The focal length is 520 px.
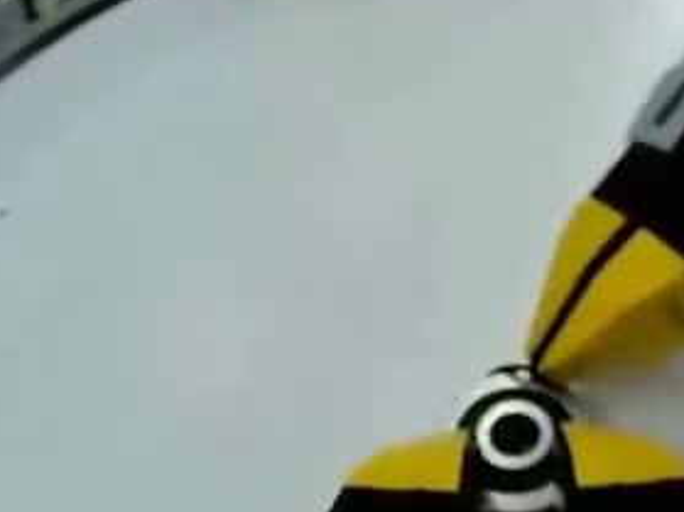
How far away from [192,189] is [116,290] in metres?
0.075

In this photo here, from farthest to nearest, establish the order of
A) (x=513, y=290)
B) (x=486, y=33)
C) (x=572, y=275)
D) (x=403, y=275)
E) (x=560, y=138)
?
(x=486, y=33)
(x=560, y=138)
(x=403, y=275)
(x=513, y=290)
(x=572, y=275)

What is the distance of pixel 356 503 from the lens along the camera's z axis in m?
0.086

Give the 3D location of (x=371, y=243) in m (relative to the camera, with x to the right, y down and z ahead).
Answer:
(0.012, -0.005, 0.216)

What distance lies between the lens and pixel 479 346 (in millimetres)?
166

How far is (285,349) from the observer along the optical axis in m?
0.190

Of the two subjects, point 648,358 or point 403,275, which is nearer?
point 648,358

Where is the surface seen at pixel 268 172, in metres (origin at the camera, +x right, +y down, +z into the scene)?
(-0.041, -0.043, 0.278)

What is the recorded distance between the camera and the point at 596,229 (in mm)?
126

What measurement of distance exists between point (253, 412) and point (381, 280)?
0.070 metres

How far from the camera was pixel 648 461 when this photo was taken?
0.080 metres

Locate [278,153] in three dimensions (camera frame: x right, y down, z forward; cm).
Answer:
(-3.7, -5.6, 29.0)

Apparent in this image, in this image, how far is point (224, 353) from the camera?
0.648ft

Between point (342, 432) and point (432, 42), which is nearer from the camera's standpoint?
point (342, 432)

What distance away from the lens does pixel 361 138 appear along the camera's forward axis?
0.910 ft

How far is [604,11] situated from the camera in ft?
1.080

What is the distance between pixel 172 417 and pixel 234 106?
0.772 ft

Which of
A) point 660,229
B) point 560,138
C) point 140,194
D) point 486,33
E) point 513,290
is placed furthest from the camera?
point 486,33

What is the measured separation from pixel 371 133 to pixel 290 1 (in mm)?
342

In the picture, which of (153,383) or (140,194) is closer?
(153,383)

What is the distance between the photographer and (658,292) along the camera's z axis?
0.101 m

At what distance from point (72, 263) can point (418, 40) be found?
280mm

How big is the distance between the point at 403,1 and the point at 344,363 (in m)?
0.378
